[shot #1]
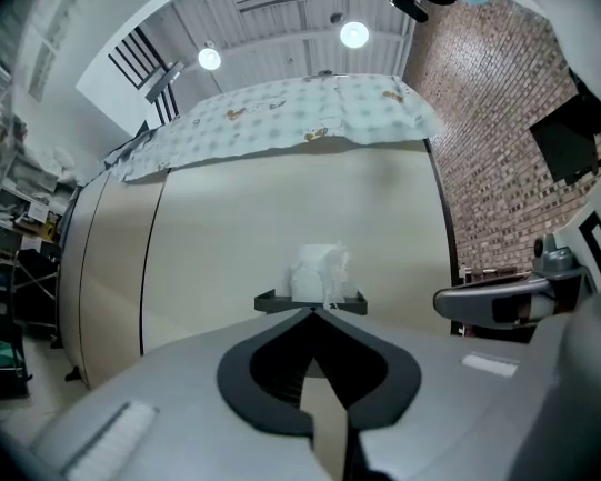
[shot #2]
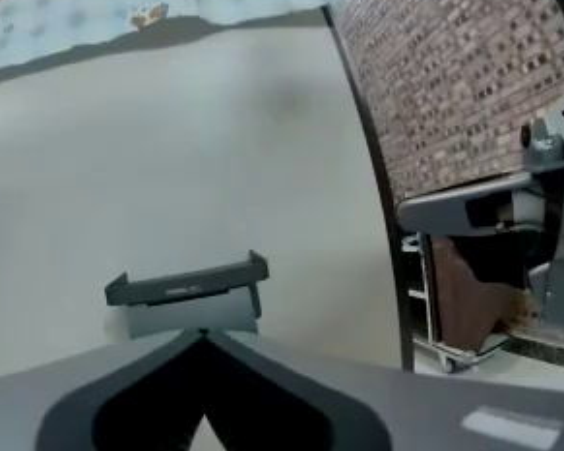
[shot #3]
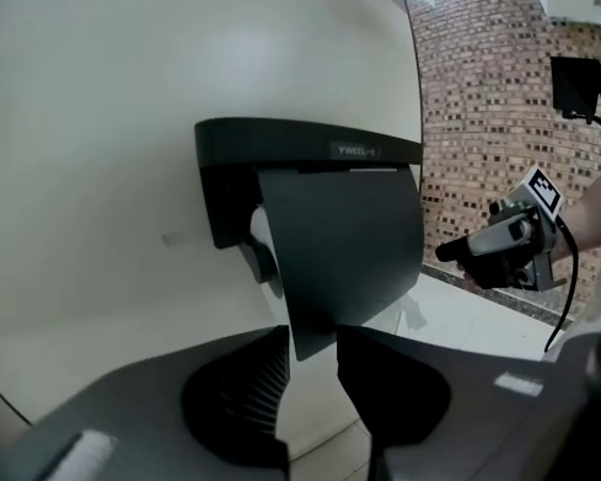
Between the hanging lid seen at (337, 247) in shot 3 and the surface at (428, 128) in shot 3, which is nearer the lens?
The hanging lid seen at (337, 247) in shot 3 sits closer.
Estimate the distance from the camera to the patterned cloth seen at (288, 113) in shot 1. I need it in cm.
Around 43.9 cm.
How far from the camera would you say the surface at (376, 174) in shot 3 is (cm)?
It's about 12.3 cm away.
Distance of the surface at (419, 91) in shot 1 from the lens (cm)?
Somewhere near 205.3 cm.
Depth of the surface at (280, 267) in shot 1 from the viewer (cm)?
36.5 cm or so.
